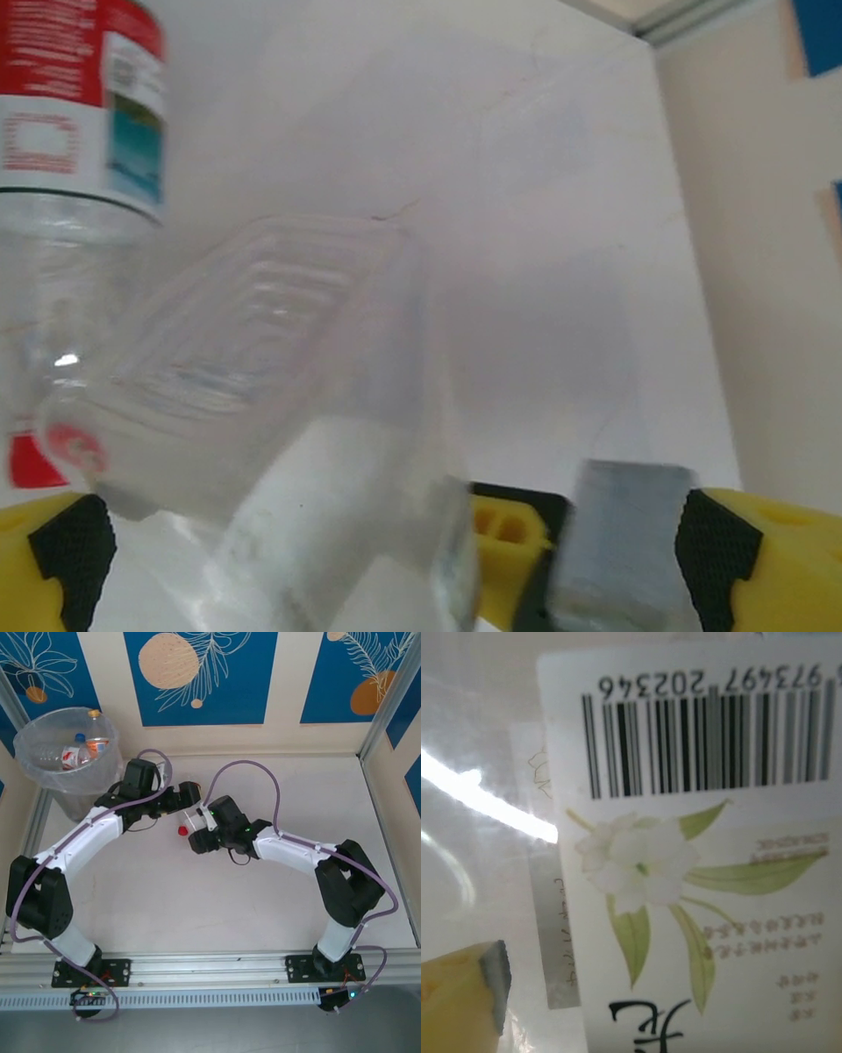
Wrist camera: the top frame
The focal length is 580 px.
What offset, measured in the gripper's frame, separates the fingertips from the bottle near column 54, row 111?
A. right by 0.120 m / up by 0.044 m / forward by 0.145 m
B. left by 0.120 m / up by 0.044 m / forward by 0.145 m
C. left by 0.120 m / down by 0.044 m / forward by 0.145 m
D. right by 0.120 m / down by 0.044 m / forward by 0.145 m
B
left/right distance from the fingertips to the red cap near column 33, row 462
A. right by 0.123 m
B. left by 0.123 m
B
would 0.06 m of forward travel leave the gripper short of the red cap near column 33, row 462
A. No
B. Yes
B
